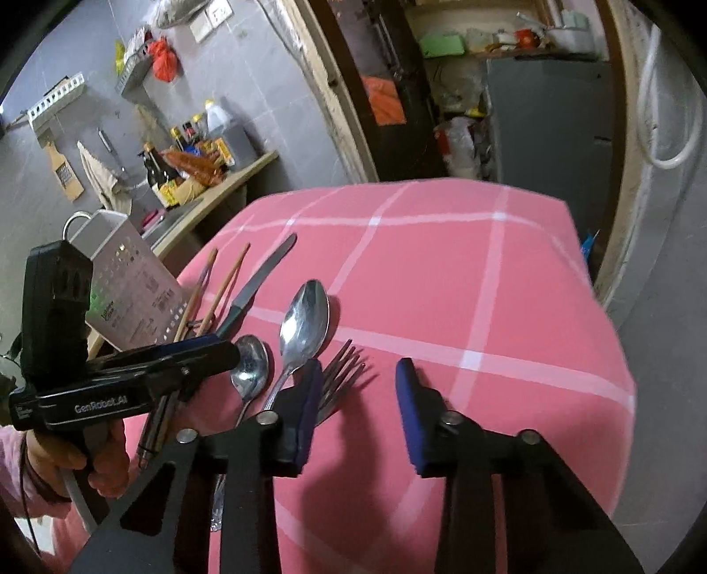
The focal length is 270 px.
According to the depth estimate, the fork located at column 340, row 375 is 13.7cm from the camera.
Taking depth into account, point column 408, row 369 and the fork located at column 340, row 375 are 4.4cm apart.
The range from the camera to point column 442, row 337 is 12.6cm.
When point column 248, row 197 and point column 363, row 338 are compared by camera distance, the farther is point column 248, row 197.
